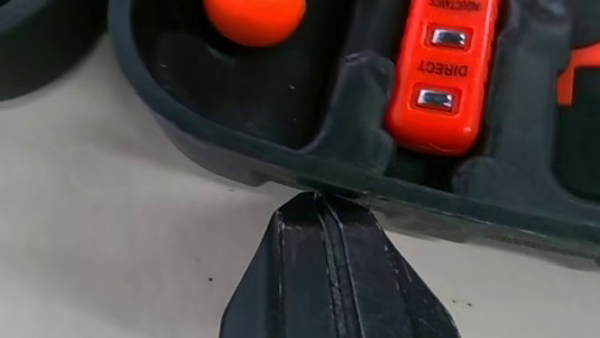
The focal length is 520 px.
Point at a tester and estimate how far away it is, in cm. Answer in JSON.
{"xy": [451, 12], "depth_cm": 10.0}
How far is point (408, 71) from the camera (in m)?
0.097
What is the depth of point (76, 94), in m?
0.116
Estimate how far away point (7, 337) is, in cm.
10.0
